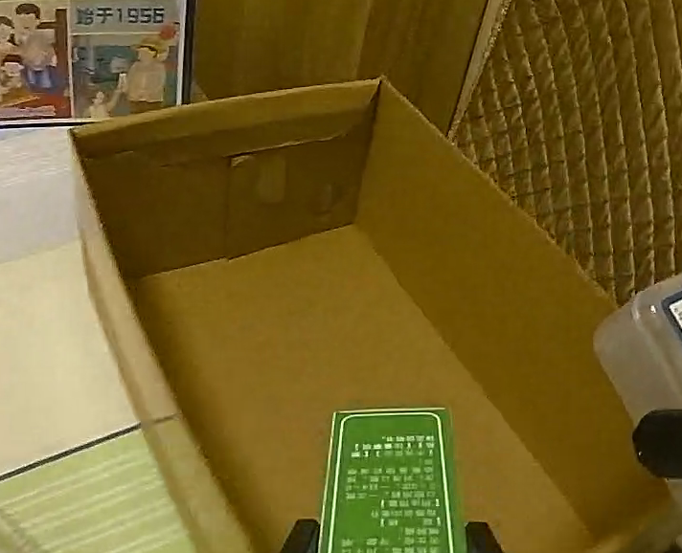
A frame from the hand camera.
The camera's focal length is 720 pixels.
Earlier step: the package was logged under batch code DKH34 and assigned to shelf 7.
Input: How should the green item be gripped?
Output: Hold it gently by its two long sides so it doesn't get crushed.
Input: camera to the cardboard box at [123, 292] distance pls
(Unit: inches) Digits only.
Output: 11.8
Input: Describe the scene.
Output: An open, brown cardboard container sits in the middle, with a green packet covered in pale printing at its near end, by the gripper. Quilted tan material is on the right, near a translucent plastic item, and a colourful illustrated picture is at the upper left. Pale and light green surfaces lie along the left side.
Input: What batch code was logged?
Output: DKH34
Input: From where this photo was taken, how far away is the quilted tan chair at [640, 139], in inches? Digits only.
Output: 28.8
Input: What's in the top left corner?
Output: A colourful illustrated picture with Chinese text
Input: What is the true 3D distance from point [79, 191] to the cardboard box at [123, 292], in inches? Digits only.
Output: 4.4
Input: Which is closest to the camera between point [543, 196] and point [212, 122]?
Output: point [212, 122]
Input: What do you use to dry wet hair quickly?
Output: A hair dryer
